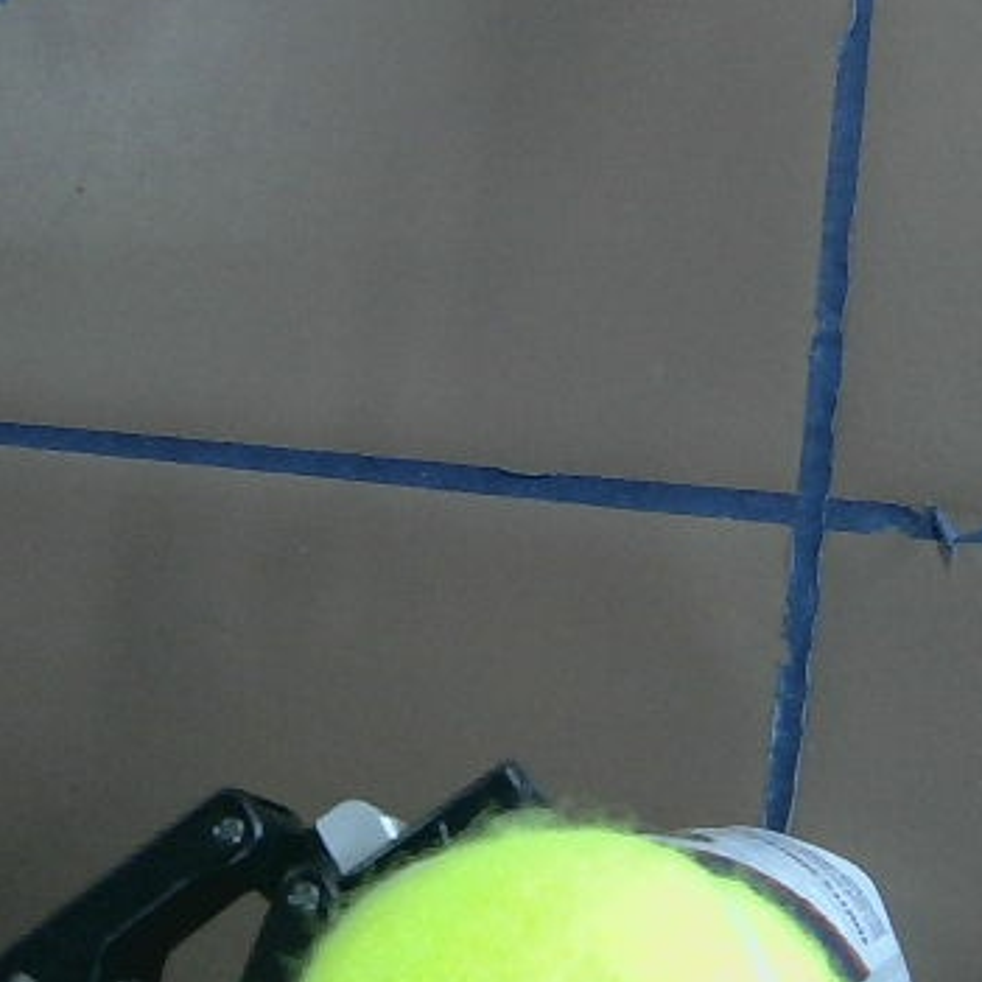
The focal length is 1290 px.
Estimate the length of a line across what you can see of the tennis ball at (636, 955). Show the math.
True size ≈ 5.2 cm
Opposite edges: (311, 955), (821, 955)
Size in the image = 821 - 311 = 510 px
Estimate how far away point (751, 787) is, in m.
0.389
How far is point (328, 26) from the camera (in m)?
0.528
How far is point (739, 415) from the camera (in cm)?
41.8
